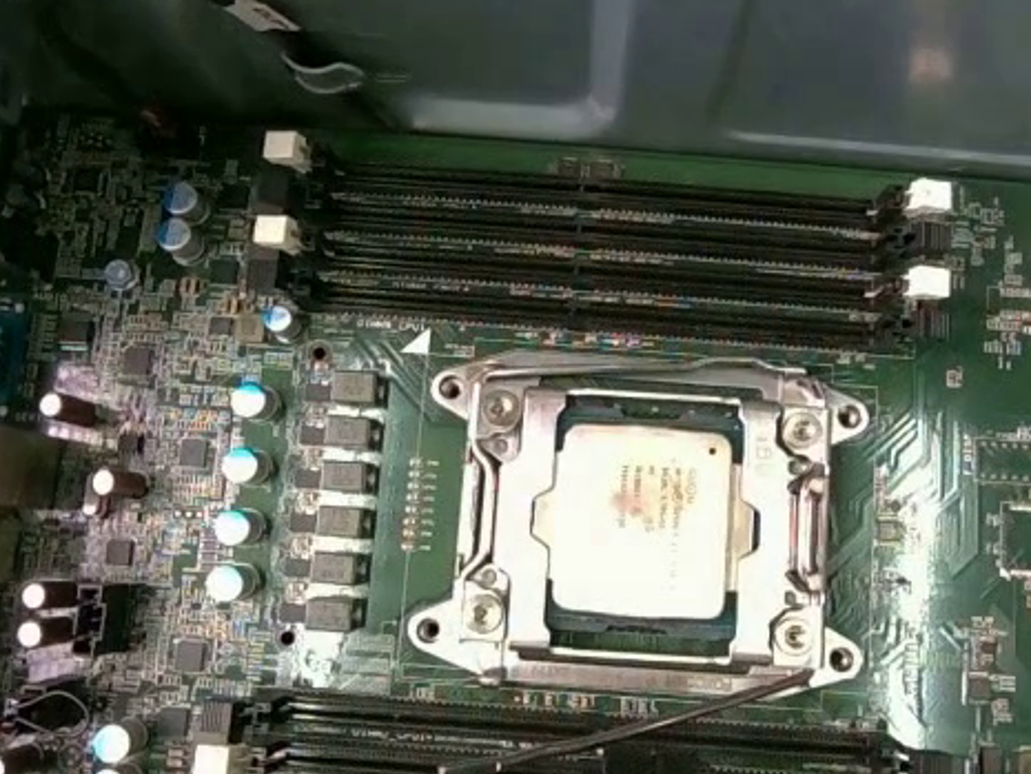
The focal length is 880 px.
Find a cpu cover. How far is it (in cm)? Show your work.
Location: (506, 537)
Edges: (460, 515), (828, 531)
Size in pixels = √((828 − 460)² + (531 − 515)²) = 368 px
Physical size ≈ 8.3 cm
Distance from the camera = focal length × physical size / size in pixels = 880 × 8.3 / 368 = 19.8 cm
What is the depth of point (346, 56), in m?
0.19
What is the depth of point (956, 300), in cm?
21.3
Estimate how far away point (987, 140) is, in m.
0.20
